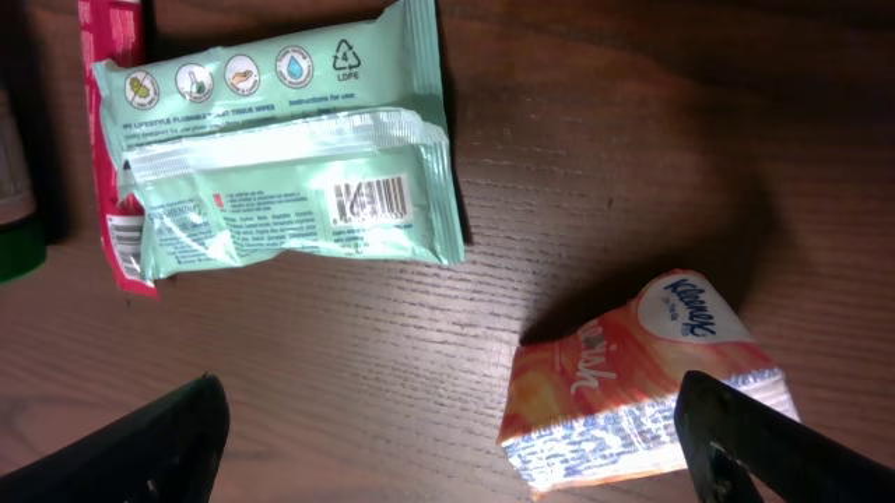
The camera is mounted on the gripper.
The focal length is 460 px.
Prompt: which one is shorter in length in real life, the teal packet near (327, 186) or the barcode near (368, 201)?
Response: The barcode

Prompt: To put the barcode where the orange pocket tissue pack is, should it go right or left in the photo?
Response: Right

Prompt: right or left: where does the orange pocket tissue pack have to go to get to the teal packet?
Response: Left

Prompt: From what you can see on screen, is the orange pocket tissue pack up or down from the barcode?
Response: Down

